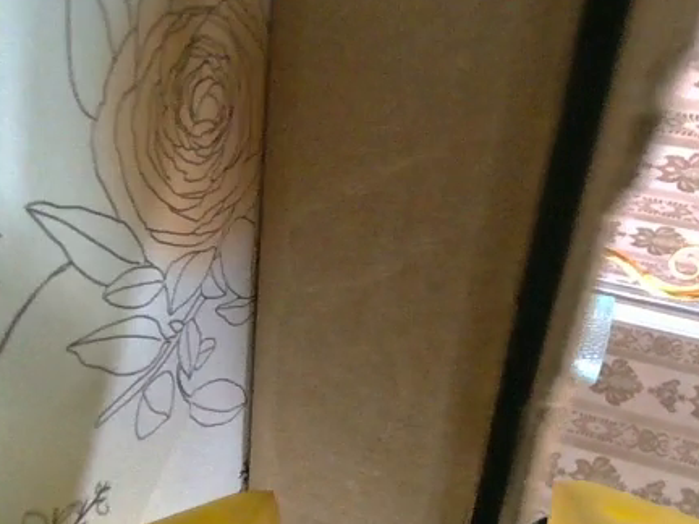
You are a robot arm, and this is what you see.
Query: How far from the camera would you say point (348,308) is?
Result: Around 0.101m.
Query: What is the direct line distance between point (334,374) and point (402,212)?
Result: It comes to 0.031m.
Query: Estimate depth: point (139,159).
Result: It's about 0.078m away.
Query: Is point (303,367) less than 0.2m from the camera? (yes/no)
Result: Yes.
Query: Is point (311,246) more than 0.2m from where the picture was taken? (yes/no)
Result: No.
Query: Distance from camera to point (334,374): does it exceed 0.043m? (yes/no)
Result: Yes.
